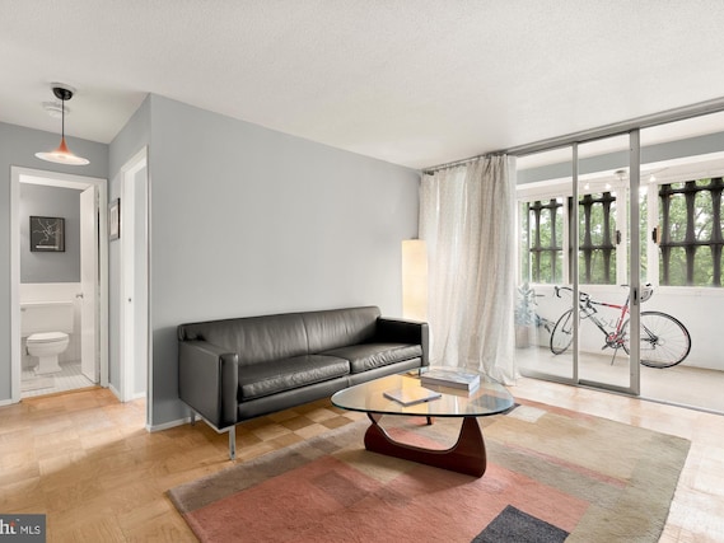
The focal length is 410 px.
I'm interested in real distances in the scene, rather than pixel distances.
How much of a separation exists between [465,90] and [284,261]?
2.15 meters

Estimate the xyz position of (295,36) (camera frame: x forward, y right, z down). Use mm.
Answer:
(2308, -376, -1339)

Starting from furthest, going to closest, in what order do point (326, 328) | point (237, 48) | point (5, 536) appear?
point (326, 328), point (237, 48), point (5, 536)

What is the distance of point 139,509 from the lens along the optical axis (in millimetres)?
2028

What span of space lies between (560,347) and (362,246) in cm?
243

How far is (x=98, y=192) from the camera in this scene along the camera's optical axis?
13.6ft

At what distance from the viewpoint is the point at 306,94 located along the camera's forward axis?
3076mm

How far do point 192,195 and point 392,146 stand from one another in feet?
7.04

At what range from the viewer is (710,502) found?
203cm

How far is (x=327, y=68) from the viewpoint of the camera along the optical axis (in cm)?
267

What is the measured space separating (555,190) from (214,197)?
347cm

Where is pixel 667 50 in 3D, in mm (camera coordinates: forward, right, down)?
(2414, 1830, -1327)

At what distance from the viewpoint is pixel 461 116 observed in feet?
11.4

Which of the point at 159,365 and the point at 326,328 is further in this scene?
the point at 326,328

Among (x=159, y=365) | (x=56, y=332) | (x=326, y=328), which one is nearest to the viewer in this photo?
(x=159, y=365)

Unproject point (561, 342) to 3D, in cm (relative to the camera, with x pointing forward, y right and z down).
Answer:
(434, 215, 77)

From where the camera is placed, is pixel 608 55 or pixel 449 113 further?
pixel 449 113

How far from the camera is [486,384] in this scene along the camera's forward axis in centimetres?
276

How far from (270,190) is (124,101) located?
51.4 inches

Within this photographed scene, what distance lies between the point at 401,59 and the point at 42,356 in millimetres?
4938

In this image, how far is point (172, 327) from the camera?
3.13 metres

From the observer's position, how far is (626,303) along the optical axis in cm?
450

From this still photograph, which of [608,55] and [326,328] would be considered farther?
[326,328]
